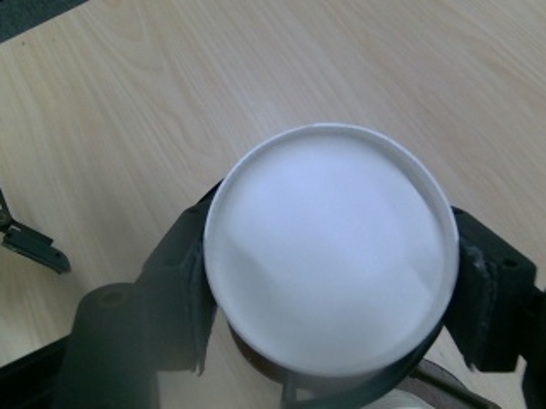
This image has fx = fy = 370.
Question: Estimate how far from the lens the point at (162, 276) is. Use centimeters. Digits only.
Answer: 7.1

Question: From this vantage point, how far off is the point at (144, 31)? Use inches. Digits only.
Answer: 13.3

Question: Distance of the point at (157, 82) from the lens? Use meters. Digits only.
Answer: 0.318

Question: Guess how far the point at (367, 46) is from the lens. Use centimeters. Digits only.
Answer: 31.1

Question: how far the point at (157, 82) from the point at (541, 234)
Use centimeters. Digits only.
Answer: 31.9

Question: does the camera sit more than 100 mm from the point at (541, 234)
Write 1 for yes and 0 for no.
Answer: 1

